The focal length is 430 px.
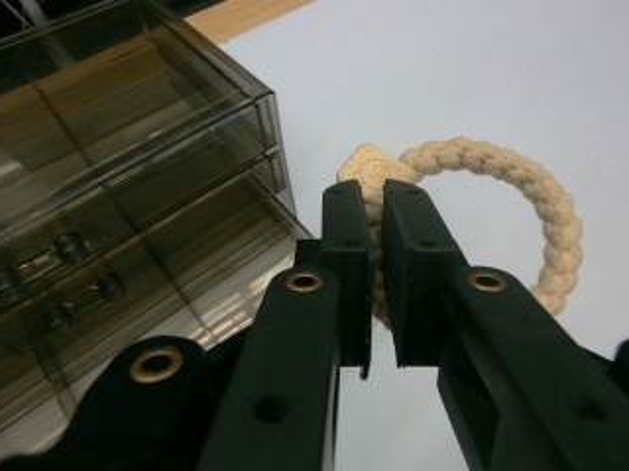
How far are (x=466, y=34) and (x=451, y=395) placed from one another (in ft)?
1.301

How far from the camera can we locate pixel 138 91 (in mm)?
279

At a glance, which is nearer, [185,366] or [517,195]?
[185,366]

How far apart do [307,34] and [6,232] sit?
32.8 cm

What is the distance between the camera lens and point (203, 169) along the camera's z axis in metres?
0.199

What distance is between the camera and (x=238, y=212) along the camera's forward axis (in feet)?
0.778

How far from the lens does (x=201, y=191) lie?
0.680 feet

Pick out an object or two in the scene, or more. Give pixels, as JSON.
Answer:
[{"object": "beige braided rope ring", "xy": [527, 189]}]

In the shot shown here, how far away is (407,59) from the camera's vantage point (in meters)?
0.373

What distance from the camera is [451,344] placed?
0.078 metres

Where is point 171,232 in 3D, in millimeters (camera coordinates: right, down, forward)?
(-69, -1, 212)

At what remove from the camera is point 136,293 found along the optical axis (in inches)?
9.55

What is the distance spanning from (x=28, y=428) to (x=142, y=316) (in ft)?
0.234

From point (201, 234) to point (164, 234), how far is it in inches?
0.87

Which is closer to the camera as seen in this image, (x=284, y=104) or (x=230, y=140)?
(x=230, y=140)

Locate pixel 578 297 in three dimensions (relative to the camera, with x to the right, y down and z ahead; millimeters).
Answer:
(153, 36, 236)

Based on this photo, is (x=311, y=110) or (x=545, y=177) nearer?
(x=545, y=177)

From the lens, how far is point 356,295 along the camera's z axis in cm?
8.2
